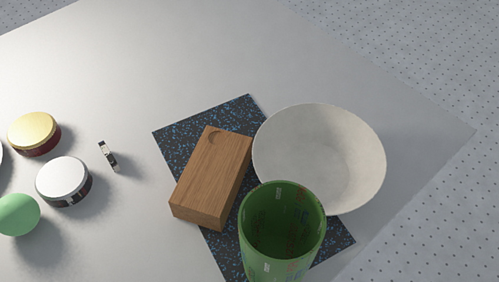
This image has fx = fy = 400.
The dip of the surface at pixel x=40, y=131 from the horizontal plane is 0 degrees.
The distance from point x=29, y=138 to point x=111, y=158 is 0.157 metres.
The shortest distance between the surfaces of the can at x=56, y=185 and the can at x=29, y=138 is 0.042 metres.
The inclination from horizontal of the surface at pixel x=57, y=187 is 0 degrees.
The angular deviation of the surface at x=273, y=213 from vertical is 2 degrees.
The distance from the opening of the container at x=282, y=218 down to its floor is 0.159 metres.
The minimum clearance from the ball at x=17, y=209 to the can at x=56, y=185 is 0.009 metres.
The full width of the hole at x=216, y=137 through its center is 0.030 metres.
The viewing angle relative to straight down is 35 degrees.
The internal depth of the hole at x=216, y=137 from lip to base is 0.003 metres.
